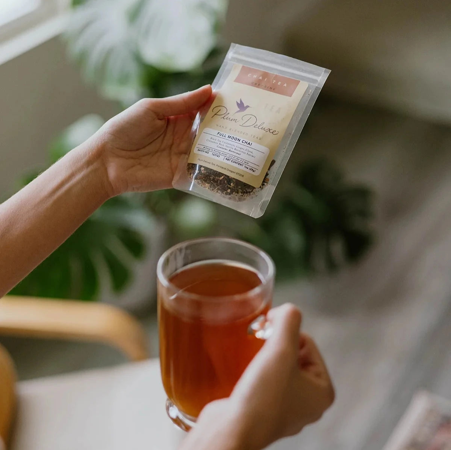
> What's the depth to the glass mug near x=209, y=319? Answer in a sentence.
The z-distance from the camera to the glass mug near x=209, y=319 is 571 mm.
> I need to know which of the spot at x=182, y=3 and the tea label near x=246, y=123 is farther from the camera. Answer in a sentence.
Of the pair the spot at x=182, y=3 and the tea label near x=246, y=123, the one farther out is the spot at x=182, y=3.
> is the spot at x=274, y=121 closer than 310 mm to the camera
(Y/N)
N
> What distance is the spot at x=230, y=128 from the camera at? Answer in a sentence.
The spot at x=230, y=128 appears at a camera distance of 631 mm.
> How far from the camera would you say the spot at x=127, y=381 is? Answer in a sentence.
In this image, the depth of the spot at x=127, y=381 is roughly 822 mm.
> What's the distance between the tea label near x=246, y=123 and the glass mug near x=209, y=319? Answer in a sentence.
The segment joining the tea label near x=246, y=123 and the glass mug near x=209, y=319 has a length of 154 mm.
